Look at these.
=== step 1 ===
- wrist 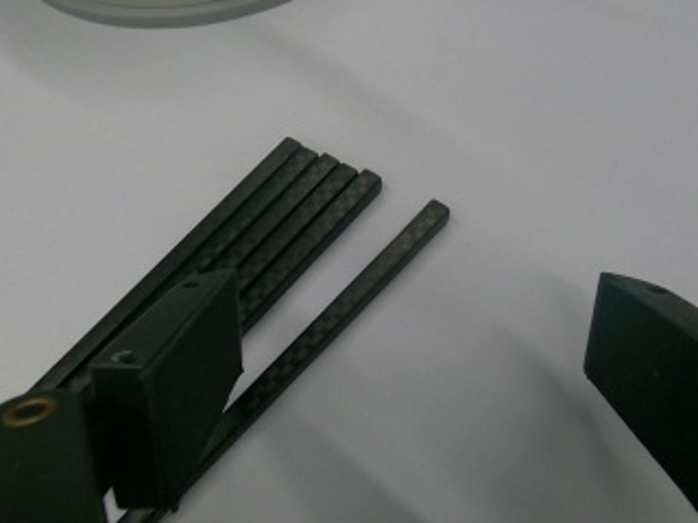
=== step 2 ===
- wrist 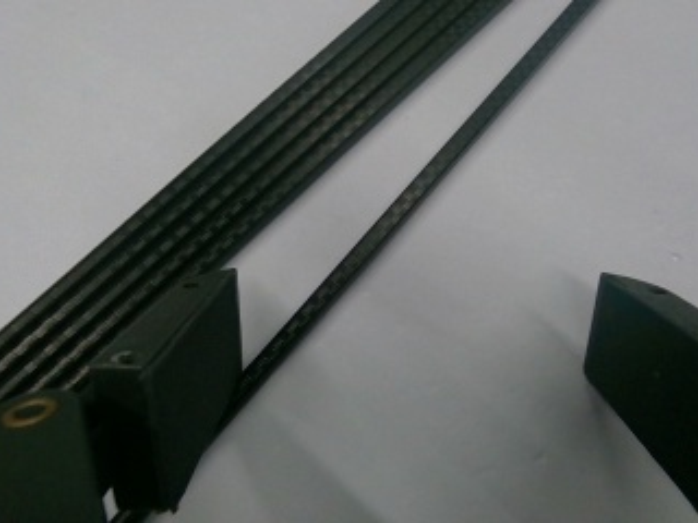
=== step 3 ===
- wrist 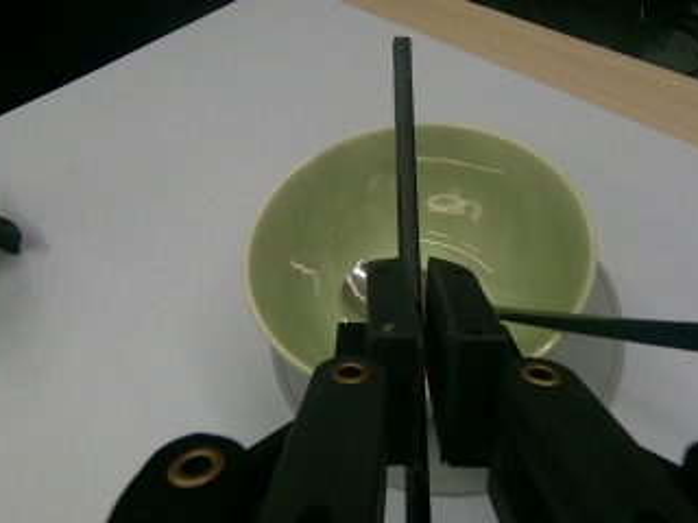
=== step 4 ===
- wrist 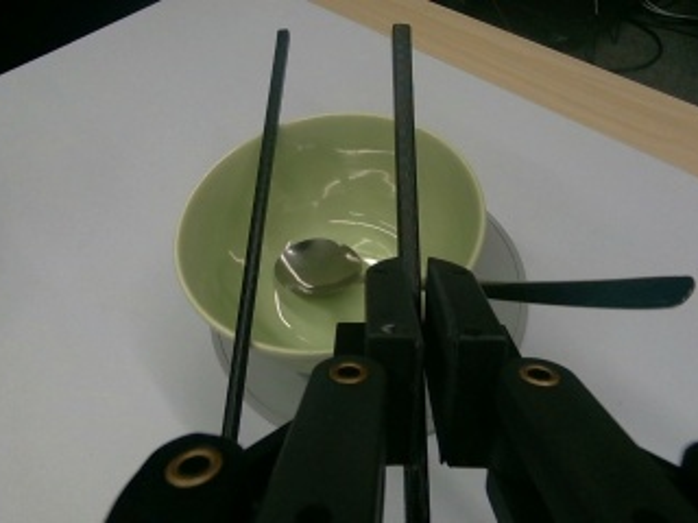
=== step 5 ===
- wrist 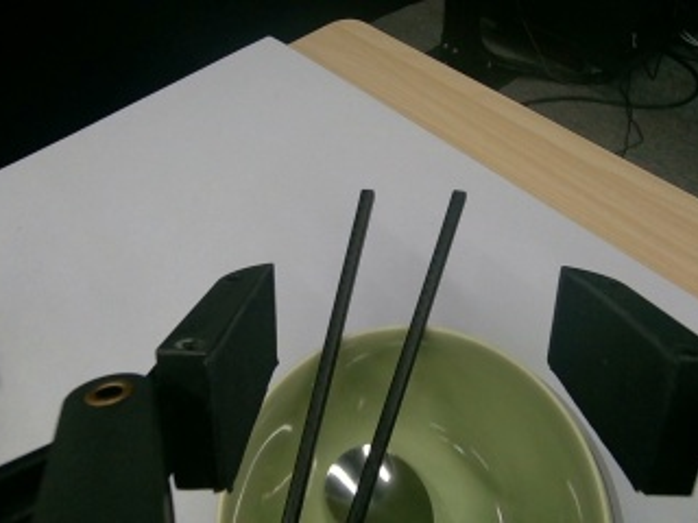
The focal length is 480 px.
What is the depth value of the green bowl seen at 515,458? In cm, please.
18.3 centimetres.
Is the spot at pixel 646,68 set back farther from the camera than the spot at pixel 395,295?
Yes.
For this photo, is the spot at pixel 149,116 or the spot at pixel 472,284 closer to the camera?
The spot at pixel 472,284.
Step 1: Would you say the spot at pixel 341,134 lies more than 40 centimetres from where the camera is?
No.
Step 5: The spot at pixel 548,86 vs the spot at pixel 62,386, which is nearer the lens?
The spot at pixel 62,386.
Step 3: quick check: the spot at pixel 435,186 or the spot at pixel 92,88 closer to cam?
The spot at pixel 435,186.
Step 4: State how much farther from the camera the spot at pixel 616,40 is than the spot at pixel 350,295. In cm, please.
127.9 centimetres.
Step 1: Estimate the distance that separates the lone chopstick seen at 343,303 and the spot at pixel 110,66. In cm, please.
12.5 centimetres.
